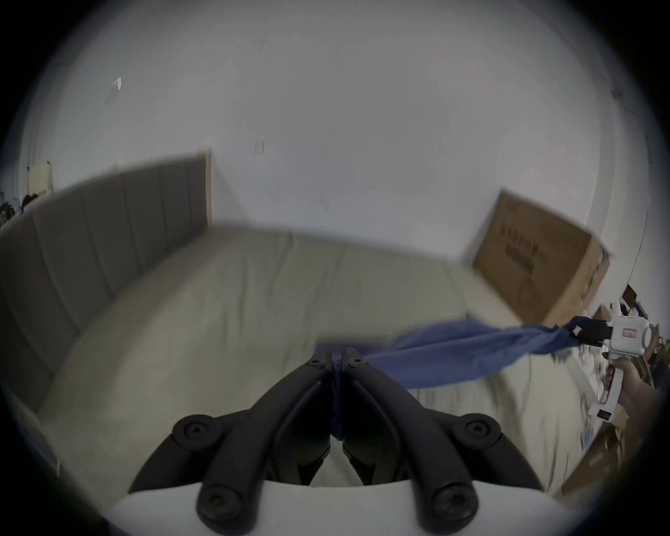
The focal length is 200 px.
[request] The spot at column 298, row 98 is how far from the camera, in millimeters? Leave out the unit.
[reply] 626
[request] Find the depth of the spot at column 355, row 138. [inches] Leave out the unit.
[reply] 28.7
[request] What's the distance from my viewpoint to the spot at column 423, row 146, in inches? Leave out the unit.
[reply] 28.7
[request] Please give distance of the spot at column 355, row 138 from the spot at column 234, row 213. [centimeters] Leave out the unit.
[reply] 68.1
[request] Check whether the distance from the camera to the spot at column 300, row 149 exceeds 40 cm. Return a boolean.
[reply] true
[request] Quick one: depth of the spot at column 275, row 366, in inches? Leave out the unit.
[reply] 12.5
